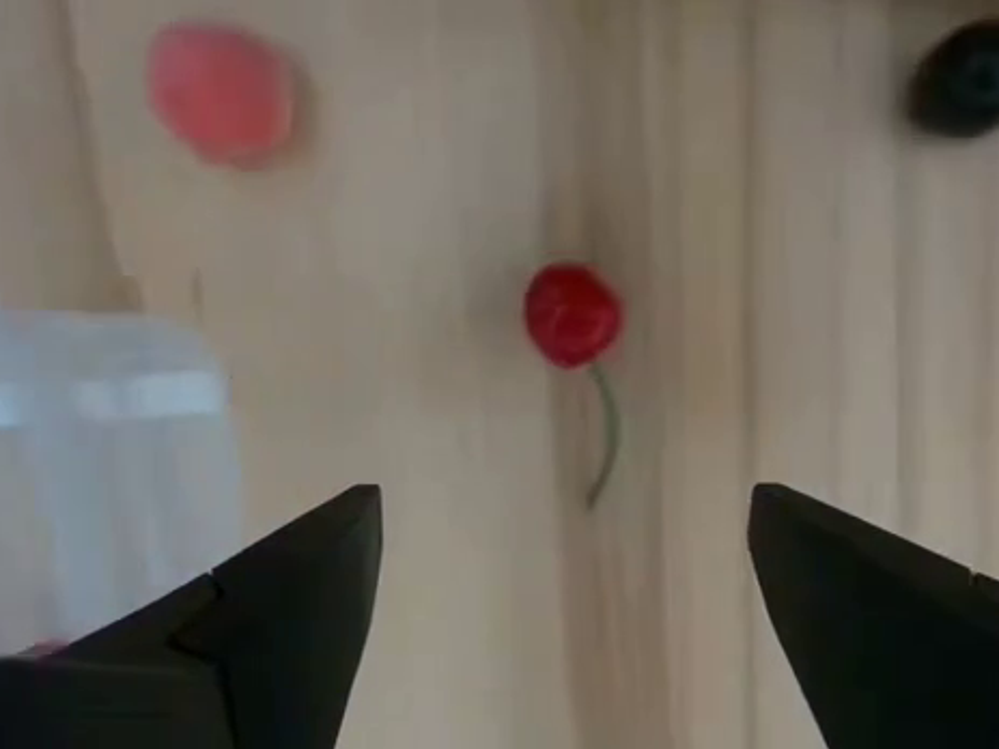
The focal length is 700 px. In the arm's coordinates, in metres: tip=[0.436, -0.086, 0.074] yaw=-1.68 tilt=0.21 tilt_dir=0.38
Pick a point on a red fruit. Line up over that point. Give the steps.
Red fruit: pixel (571, 300)
Where the gripper would land: (585, 414)
Error right in the image ≈ -0.004 m
Error up in the image ≈ 0.031 m
Image right, in the arm's axes = (cos(yaw), sin(yaw)) = (cos(-1.68), sin(-1.68)) = (-0.109, -0.994)
Image up, in the arm's axes = (-sin(yaw), cos(yaw)) = (0.994, -0.109)
Move = error right × image right + error up × image up = -0.004 × (-0.109, -0.994) + 0.031 × (0.994, -0.109) = (0.031, 0.001) m
Goal = tip + move = (0.436, -0.086) + (0.031, 0.001) = (0.467, -0.085) m
Distance to move = √(0.031² + 0.001²) = 0.031 m
Lined up to begin with (within 0.02 m)? 0.031 ≥ 0.02, so no
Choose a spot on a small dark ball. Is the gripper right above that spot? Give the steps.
Small dark ball: pixel (978, 82)
Where the gripper would land: (585, 414)
Error right in the image ≈ 0.081 m
Error up in the image ≈ 0.077 m
Image right, in the arm's axes = (cos(yaw), sin(yaw)) = (cos(-1.68), sin(-1.68)) = (-0.109, -0.994)
Image up, in the arm's axes = (-sin(yaw), cos(yaw)) = (0.994, -0.109)
Move = error right × image right + error up × image up = 0.081 × (-0.109, -0.994) + 0.077 × (0.994, -0.109) = (0.068, -0.089) m
Goal = tip + move = (0.436, -0.086) + (0.068, -0.089) = (0.504, -0.175) m
Distance to move = √(0.068² + (-0.089)²) = 0.112 m
Lined up (within 0.02 m)? 0.112 ≥ 0.02, so no
